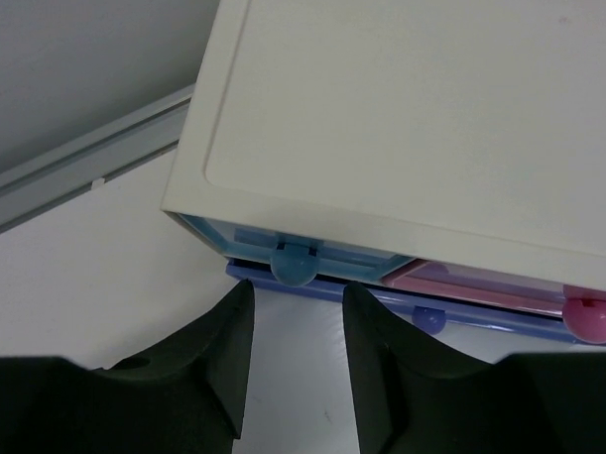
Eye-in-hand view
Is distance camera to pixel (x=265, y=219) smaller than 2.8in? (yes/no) No.
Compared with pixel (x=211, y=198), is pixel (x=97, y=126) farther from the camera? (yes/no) Yes.
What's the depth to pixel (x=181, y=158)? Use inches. 4.5in.
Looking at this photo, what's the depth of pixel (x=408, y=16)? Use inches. 5.1in.
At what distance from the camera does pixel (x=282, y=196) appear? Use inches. 4.4in.
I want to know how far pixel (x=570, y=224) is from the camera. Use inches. 4.4in.
